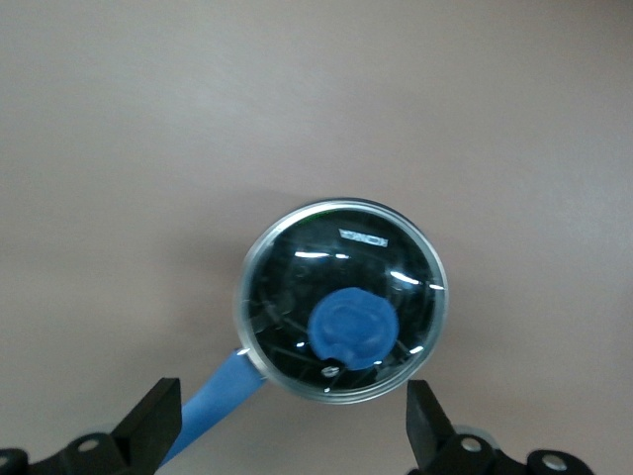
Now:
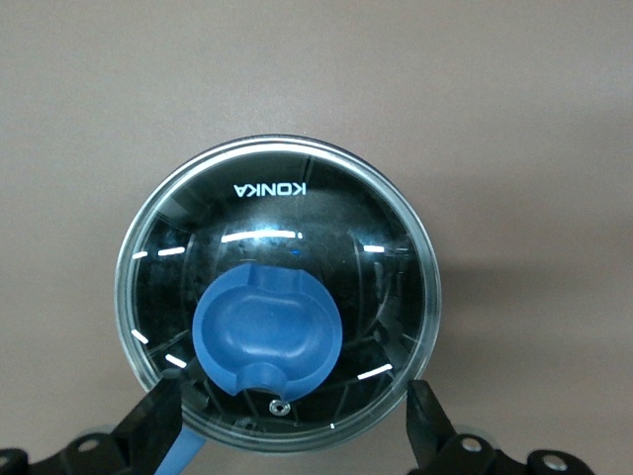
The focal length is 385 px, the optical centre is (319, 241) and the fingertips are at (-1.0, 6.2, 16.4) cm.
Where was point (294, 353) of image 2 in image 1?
[361, 343]
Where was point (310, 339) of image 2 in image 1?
[374, 337]
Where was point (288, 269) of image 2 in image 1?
[376, 296]
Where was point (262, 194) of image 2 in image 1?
[357, 239]
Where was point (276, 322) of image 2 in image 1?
[357, 323]
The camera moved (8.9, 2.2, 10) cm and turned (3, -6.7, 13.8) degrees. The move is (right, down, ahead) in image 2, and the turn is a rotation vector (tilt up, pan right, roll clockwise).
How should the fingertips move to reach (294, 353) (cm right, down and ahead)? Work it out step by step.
Same point in image 1: (361, 343)
Lens distortion: small
Without the rotation = (361, 343) rotated by (-3, 6.7, -13.8) degrees = (435, 348)
Disparity in x = 435 − 294 = 141 px
Pixels from centre = 435 − 319 = 116 px
Depth = (focal length × move right − pixels from centre × move ahead) / disparity = (385 × 8.9 − 116 × 10) / 141 = (3426.5 − 1160) / 141 = 2266.5 / 141 = 16.1 cm
Right of the camera = (x − centre x) × depth / focal length = (294 − 319) × 16.1 / 385 = -1.0 cm
Down from the camera = (y − centre y) × depth / focal length = (353 − 241) × 16.1 / 385 = 4.7 cm
From the fingertips = (right, down, depth) − fingertips = (-1.0, 4.7, 16.1) − (-1.0, 6.2, 16.4) = (0.0, -1.5, -0.3) cm
Would the fingertips close on that exact spot? maybe
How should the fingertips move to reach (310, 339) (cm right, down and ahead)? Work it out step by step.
Same point in image 1: (374, 337)
Lens distortion: small
Without the rotation = (374, 337) rotated by (-3, 6.7, -13.8) degrees = (447, 339)
Disparity in x = 447 − 310 = 137 px
Pixels from centre = 447 − 319 = 128 px
Depth = (focal length × move right − pixels from centre × move ahead) / disparity = (385 × 8.9 − 128 × 10) / 137 = (3426.5 − 1280) / 137 = 2146.5 / 137 = 15.7 cm
Right of the camera = (x − centre x) × depth / focal length = (310 − 319) × 15.7 / 385 = -0.4 cm
Down from the camera = (y − centre y) × depth / focal length = (339 − 241) × 15.7 / 385 = 4.0 cm
From the fingertips = (right, down, depth) − fingertips = (-0.4, 4.0, 15.7) − (-1.0, 6.2, 16.4) = (0.6, -2.2, -0.7) cm
Would the fingertips close on that exact spot? no
